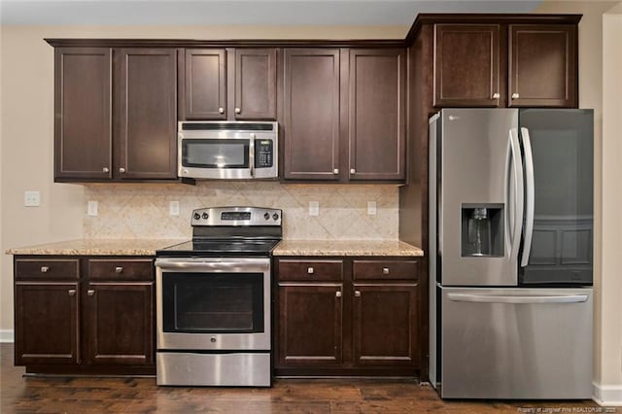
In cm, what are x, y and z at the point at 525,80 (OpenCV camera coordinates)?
(137, -81, 272)

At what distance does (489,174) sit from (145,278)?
7.48ft

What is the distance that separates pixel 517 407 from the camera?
8.29 feet

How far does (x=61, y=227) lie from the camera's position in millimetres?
3568

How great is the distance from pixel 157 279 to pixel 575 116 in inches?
109

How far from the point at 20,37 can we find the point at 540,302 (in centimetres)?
438

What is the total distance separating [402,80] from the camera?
10.3 feet

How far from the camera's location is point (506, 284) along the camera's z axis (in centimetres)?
254

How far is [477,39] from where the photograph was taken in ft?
8.93

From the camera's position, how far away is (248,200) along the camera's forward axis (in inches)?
138

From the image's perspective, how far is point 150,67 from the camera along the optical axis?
10.3 feet

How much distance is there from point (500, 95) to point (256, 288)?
6.54 ft

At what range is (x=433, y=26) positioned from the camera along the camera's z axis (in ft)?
8.98

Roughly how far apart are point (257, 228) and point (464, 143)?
5.62 feet

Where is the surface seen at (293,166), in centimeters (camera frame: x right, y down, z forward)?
(-13, -30, 318)

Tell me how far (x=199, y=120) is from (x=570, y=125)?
2451 millimetres

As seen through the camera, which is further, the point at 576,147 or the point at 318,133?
the point at 318,133

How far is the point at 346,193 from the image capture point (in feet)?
11.6

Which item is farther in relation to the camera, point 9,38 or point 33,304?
point 9,38

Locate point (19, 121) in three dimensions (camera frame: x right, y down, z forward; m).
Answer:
(-2.42, -0.71, 3.55)

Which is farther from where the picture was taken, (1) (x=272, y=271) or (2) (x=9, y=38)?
(2) (x=9, y=38)
